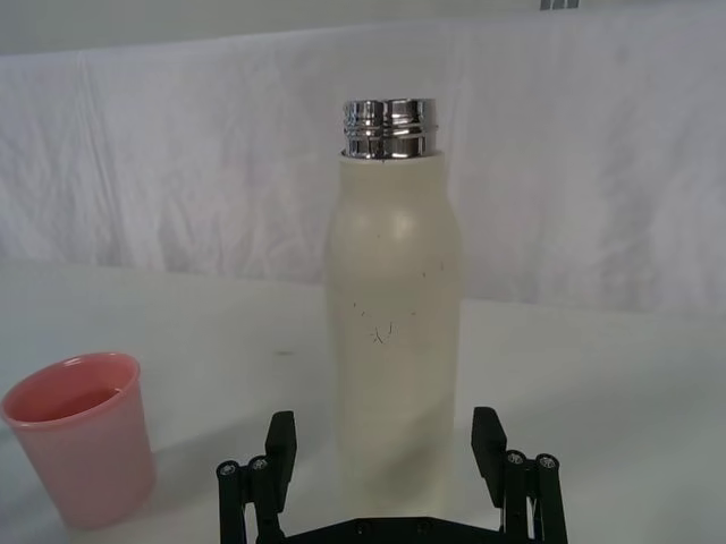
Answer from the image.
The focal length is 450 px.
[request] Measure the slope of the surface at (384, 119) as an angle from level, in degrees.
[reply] 79°.
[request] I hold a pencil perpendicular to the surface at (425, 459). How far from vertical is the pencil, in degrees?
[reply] 88°.
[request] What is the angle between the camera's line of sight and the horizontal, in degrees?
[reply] 21°.
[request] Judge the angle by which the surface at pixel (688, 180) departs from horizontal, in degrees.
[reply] 90°.
